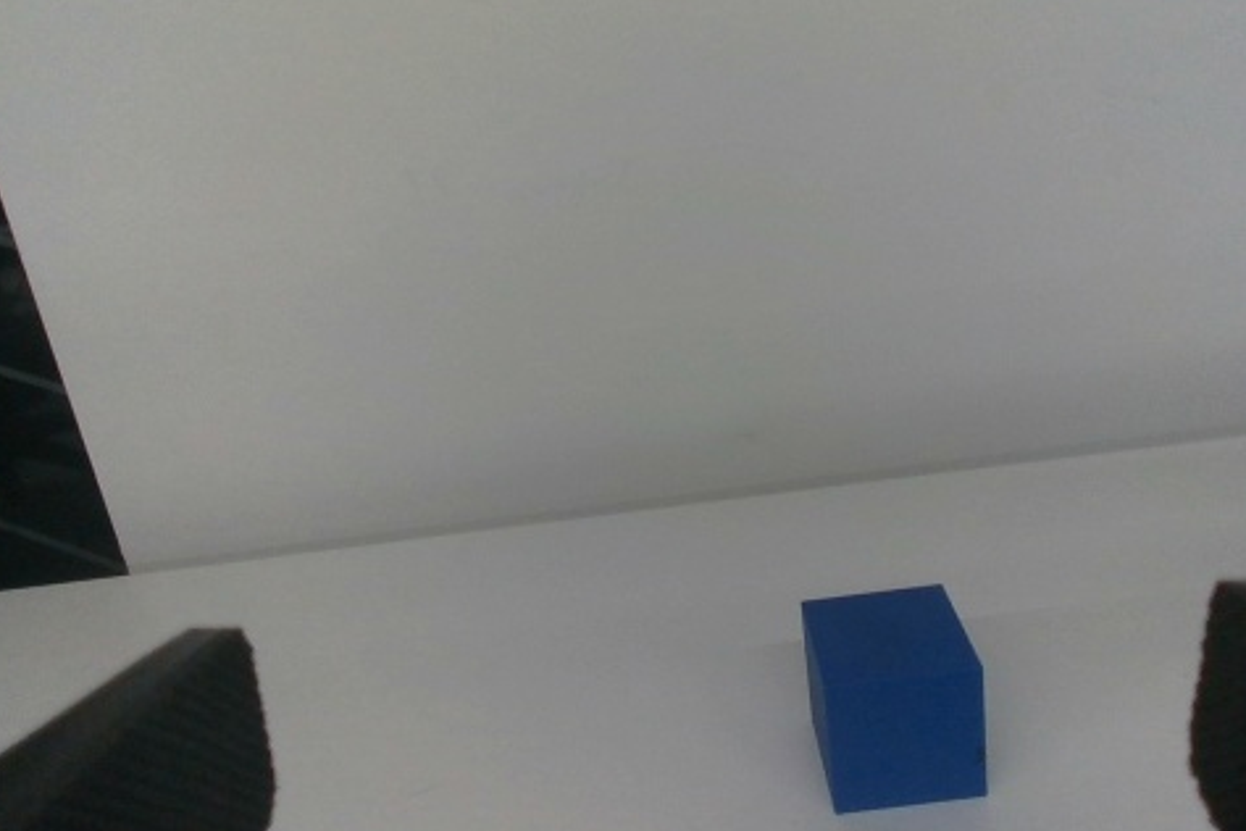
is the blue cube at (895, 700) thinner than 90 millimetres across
Yes
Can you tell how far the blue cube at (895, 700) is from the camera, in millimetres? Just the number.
371
